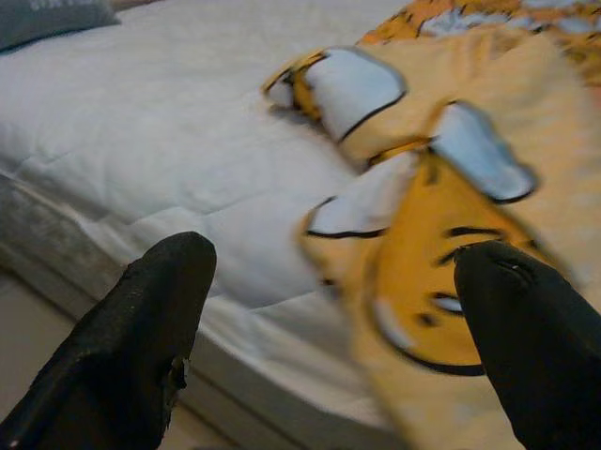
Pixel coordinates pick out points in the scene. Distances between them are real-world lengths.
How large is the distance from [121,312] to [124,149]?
463 mm

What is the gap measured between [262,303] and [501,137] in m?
0.247

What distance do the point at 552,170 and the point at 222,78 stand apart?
0.501m

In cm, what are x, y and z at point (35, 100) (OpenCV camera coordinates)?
(-41.7, -19.5, 58.6)

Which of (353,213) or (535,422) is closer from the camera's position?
(535,422)

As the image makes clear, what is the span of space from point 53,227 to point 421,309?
1.822 ft

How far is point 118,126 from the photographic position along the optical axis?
0.506 meters

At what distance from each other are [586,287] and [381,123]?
217 mm

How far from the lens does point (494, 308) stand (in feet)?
0.267

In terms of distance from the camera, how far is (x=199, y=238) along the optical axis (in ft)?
0.321

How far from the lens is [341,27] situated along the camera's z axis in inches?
31.35

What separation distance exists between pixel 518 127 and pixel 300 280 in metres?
0.217

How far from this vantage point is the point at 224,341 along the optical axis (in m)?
0.388

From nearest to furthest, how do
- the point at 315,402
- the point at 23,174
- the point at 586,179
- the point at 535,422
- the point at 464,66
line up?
the point at 535,422
the point at 586,179
the point at 315,402
the point at 464,66
the point at 23,174

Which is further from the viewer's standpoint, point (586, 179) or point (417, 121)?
point (417, 121)

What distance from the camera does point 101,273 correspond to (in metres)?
0.549

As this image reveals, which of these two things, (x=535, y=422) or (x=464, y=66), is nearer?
(x=535, y=422)

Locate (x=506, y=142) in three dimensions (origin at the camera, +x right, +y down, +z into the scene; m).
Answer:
(0.155, -0.064, 0.293)

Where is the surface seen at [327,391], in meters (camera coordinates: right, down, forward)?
(0.019, 0.141, 0.326)

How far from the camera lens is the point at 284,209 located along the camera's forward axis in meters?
0.370

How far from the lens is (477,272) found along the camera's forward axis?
8.8 cm

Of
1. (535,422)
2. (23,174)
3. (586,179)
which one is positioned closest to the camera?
(535,422)

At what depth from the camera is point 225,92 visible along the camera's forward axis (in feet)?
1.849
